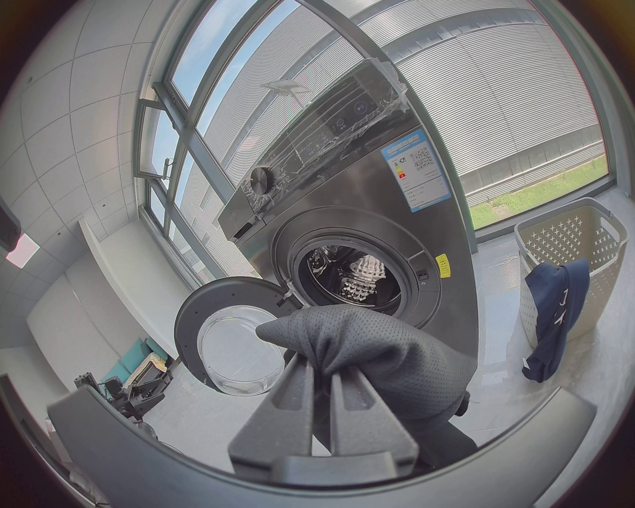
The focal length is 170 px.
(1) Which is further into the scene, pixel <413, 250> or pixel <246, 227>?
Solution: pixel <246, 227>
(2) Which is further into the scene, pixel <290, 301> or pixel <473, 307>?
Solution: pixel <290, 301>
(3) Which is further into the scene, pixel <196, 329> or pixel <370, 229>?
Solution: pixel <196, 329>
(4) How much distance separates the camera from pixel <375, 297>? Round it. Don't use digits.
Solution: fifty-five centimetres
